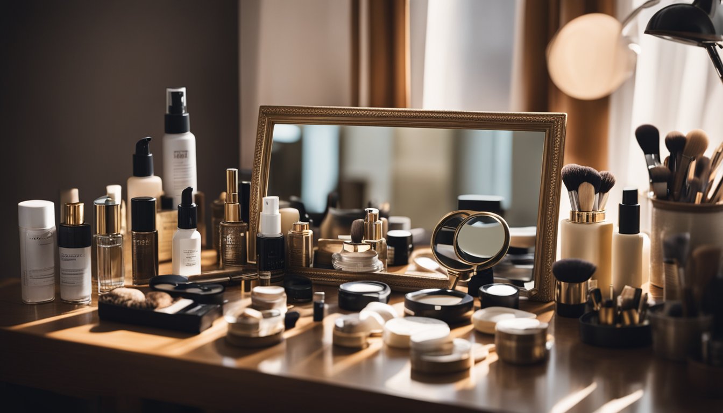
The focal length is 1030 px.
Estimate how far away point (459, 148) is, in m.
1.30
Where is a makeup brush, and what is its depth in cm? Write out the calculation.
Pixel: (687, 157)
Endpoints: (673, 198), (701, 129)
Size in the image = sqrt((701 - 673)**2 + (198 - 129)**2) = 74 px
True size ~ 8.5 cm
Depth = focal length * true size / size in the image = 1030 * 8.5 / 74 = 118.3 cm
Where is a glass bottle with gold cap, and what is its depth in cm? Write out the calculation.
Pixel: (75, 255)
Endpoints: (73, 203), (77, 303)
Size in the image = sqrt((77 - 73)**2 + (303 - 203)**2) = 100 px
True size ~ 11.7 cm
Depth = focal length * true size / size in the image = 1030 * 11.7 / 100 = 120.5 cm
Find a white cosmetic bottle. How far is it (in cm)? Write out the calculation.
Pixel: (178, 147)
Endpoints: (176, 87), (179, 201)
Size in the image = sqrt((179 - 176)**2 + (201 - 87)**2) = 114 px
True size ~ 15.3 cm
Depth = focal length * true size / size in the image = 1030 * 15.3 / 114 = 138.2 cm
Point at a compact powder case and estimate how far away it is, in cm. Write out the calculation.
Pixel: (439, 304)
Endpoints: (404, 301), (473, 307)
Size in the image = sqrt((473 - 404)**2 + (307 - 301)**2) = 69 px
True size ~ 7.8 cm
Depth = focal length * true size / size in the image = 1030 * 7.8 / 69 = 116.4 cm
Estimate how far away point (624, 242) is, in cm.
121.5
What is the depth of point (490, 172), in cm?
128.6
